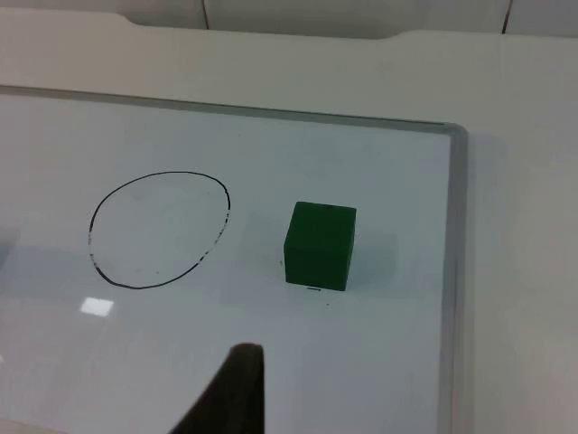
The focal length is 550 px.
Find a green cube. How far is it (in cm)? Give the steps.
Pixel: (318, 248)
Opposite edges: (313, 285), (324, 204)
Span in pixels = √((324 - 313)² + (285 - 204)²) = 82 px
Actual span ≈ 6.6 cm
Distance = focal length × actual span / span in pixels = 550 × 6.6 / 82 = 44.3 cm
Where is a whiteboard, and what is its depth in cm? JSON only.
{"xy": [103, 356], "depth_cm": 41.7}
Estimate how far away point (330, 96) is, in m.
0.621
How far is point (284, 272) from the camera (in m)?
0.458
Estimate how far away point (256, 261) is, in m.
0.467
